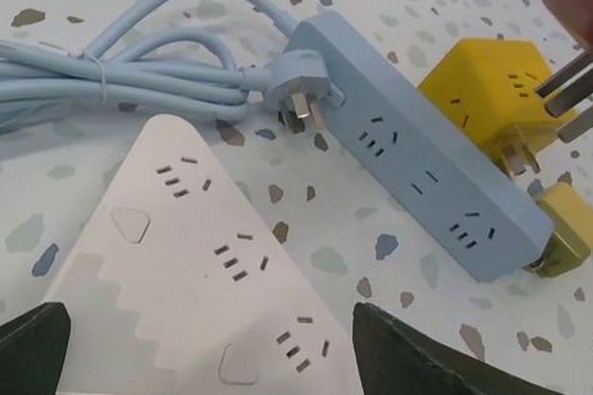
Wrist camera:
Supposing the image were spun a quarter turn four times, would the small yellow cube at (578,232) lie to the left or right of the white triangular power strip?
Answer:
right
To stack the small yellow cube at (578,232) on top of the white triangular power strip, which way across the picture must the small yellow cube at (578,232) be moved, right or left?
Answer:
left
If both were the same real size, which would look smaller in the photo: the small yellow cube at (578,232) or the white triangular power strip?
Answer:
the small yellow cube
